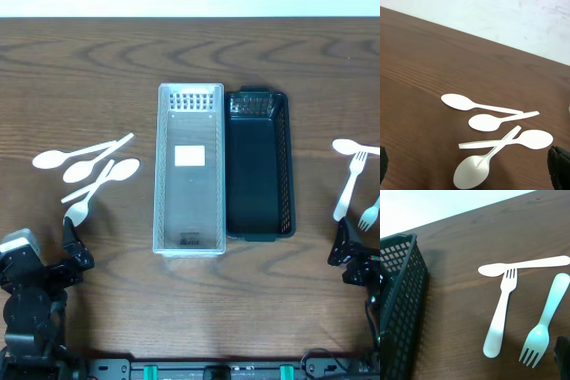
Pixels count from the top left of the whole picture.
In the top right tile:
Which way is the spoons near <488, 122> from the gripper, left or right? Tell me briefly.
That's right.
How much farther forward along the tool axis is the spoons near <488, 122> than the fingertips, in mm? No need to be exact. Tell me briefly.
179 millimetres ahead.
